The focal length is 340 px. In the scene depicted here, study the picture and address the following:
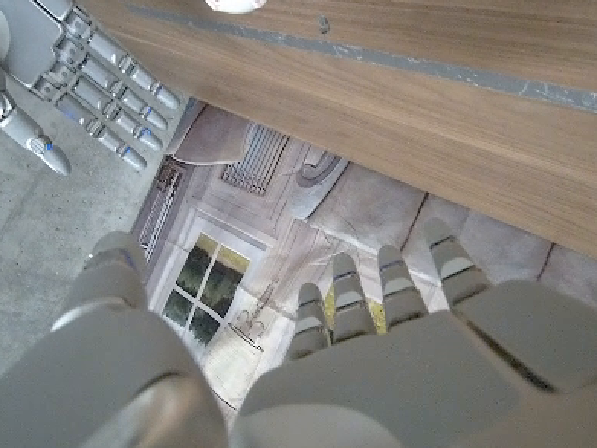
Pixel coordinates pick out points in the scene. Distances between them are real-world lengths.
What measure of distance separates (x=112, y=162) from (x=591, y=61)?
912mm

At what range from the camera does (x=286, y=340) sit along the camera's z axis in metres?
0.57

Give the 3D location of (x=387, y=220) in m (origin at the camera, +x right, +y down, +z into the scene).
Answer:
(0.149, -0.003, 0.568)

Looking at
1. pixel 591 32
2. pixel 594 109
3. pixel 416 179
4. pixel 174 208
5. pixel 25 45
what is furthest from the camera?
pixel 174 208

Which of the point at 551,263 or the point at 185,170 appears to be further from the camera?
the point at 185,170

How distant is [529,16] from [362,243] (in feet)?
1.26

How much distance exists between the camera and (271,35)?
16.39 inches

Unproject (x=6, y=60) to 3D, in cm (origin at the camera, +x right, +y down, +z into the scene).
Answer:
(-25.1, -12.8, 31.1)

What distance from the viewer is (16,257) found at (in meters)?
0.79

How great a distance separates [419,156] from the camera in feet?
1.51

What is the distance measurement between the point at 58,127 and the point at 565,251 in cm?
95.7

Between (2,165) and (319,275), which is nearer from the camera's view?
(319,275)

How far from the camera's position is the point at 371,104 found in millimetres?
419

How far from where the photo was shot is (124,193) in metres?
0.91

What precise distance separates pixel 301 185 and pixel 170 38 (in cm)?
32.0

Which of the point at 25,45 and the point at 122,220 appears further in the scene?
the point at 122,220

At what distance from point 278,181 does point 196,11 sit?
1.004 feet

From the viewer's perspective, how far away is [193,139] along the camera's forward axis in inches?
33.32

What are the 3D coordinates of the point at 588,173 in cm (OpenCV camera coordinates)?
(26.2, -4.1, 30.6)

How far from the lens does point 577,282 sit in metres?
0.42

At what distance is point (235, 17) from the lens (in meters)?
0.43

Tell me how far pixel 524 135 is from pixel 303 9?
0.23m

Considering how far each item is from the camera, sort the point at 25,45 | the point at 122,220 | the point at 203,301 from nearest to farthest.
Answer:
the point at 25,45 → the point at 203,301 → the point at 122,220
